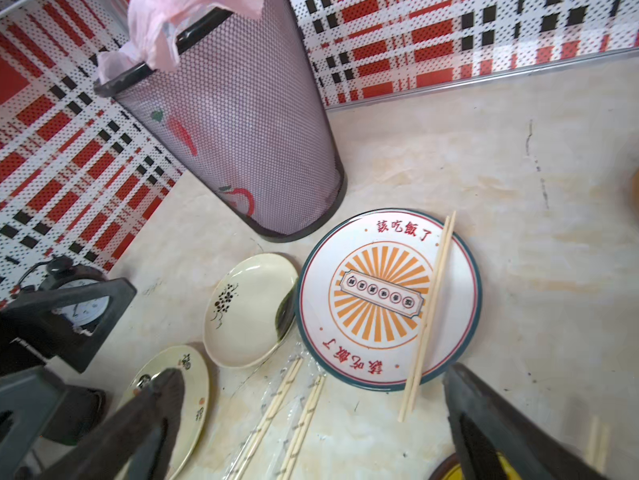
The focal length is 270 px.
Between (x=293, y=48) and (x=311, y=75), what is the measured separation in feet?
0.14

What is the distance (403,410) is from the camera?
23.7cm

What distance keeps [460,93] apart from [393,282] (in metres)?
0.35

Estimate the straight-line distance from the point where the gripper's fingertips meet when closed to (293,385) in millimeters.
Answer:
231

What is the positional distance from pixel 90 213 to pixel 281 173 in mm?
546

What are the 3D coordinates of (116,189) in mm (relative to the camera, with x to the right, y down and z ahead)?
(-498, -115, 635)

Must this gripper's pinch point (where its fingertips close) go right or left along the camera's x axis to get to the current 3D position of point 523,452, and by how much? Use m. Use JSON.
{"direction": "right", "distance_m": 0.051}

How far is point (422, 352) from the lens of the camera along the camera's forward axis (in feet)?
0.82

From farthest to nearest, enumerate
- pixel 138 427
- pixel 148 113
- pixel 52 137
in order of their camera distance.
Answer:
pixel 52 137, pixel 148 113, pixel 138 427

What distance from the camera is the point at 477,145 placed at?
38.6cm

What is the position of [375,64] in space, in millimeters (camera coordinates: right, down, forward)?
(112, -334, 546)

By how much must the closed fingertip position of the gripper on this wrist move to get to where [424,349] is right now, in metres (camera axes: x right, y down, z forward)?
(0.099, 0.045, 0.157)

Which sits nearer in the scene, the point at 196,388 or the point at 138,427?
the point at 138,427

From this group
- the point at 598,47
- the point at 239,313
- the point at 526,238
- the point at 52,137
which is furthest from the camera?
the point at 52,137

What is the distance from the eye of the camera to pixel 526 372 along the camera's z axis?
234 millimetres

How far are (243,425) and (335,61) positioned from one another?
62.1 centimetres

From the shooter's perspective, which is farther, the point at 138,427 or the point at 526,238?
the point at 526,238

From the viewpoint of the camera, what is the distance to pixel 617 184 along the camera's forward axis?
11.31 inches

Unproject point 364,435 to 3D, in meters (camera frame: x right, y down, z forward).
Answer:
(0.042, 0.168, 0.253)

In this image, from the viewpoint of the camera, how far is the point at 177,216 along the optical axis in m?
0.61

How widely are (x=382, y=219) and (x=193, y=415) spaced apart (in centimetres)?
32.4

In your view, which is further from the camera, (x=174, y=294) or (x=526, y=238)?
(x=174, y=294)

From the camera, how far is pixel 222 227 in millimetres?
517

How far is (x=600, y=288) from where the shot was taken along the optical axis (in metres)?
0.25

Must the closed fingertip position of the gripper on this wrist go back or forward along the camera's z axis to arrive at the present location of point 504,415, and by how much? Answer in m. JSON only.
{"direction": "back", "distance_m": 0.023}

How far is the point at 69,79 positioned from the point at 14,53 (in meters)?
0.08

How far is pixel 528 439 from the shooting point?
6.6 cm
